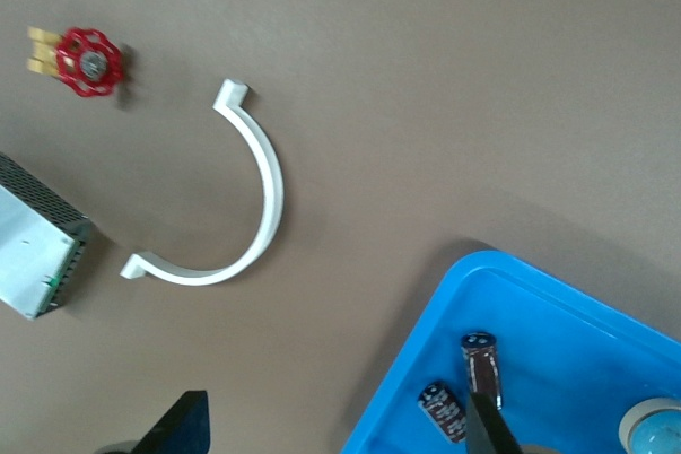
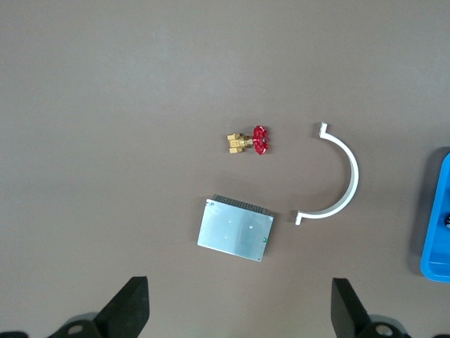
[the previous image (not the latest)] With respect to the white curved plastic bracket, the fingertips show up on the right side of the frame.
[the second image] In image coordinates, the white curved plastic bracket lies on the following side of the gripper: right.
